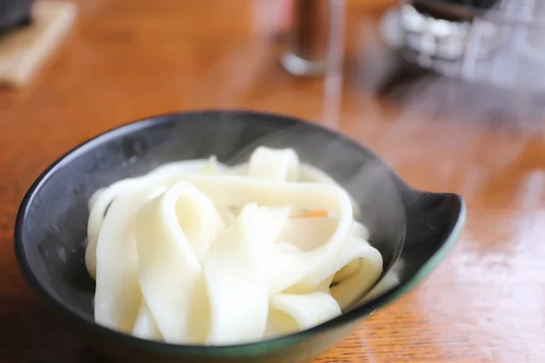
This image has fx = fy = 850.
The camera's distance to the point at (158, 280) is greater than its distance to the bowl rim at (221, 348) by 0.04 m.
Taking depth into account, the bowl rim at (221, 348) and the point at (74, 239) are 0.10 m apart.
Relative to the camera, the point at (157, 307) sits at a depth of 0.29 m.
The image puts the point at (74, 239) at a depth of 0.33 m.
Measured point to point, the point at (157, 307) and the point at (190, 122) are 0.11 m apart.
